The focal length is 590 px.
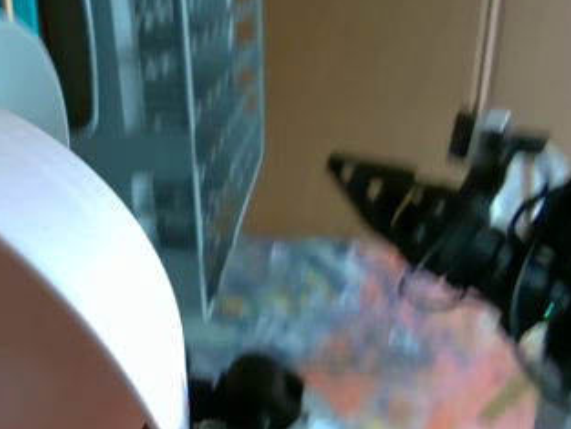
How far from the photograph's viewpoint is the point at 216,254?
22.08 inches

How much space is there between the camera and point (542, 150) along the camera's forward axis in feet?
1.605

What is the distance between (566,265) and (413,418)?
81.0cm

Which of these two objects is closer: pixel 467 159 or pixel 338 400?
pixel 467 159

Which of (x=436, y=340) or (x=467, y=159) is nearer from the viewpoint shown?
(x=467, y=159)

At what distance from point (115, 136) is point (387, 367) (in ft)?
2.974

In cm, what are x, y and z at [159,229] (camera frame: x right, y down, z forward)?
(-9.7, 1.1, 44.6)

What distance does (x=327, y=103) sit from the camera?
105.2cm

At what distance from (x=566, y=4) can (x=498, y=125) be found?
64.0cm

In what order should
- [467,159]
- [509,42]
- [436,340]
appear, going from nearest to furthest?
[467,159] < [509,42] < [436,340]

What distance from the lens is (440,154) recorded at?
3.527 ft

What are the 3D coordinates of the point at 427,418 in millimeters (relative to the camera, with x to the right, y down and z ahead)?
(273, 402, 1209)

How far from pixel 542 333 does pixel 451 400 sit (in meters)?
0.725

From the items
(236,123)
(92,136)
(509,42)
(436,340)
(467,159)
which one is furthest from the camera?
(436,340)

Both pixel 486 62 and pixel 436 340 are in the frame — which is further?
pixel 436 340

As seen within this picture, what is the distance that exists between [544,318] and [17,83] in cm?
42.4

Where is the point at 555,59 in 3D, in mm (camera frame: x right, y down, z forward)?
(420, -245, 1028)

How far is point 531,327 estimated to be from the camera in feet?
1.643

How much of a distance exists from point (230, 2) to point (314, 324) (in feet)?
2.119

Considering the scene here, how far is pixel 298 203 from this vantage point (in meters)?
1.105

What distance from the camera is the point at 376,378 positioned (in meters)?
1.193

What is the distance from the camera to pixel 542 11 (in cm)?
100.8

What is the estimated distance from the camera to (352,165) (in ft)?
1.702
